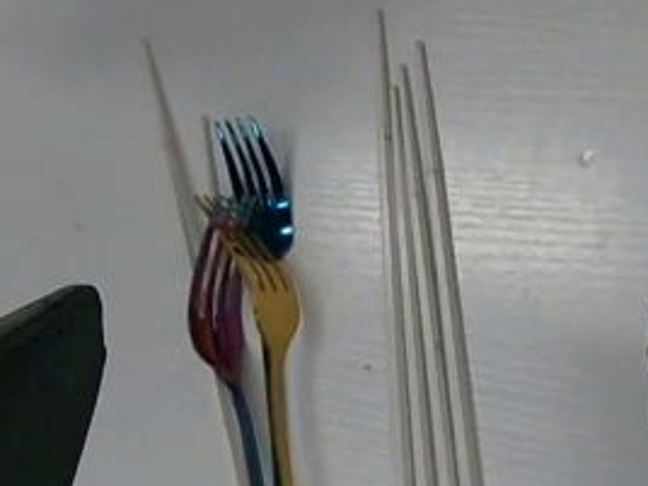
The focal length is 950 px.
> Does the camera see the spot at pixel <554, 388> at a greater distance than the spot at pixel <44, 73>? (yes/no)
no
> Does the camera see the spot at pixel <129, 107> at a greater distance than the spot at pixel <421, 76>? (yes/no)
yes
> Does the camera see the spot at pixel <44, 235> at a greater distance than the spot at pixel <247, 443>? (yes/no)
yes
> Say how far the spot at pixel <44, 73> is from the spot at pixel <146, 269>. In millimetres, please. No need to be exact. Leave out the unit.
106
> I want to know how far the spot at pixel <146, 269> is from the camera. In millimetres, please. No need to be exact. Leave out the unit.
409
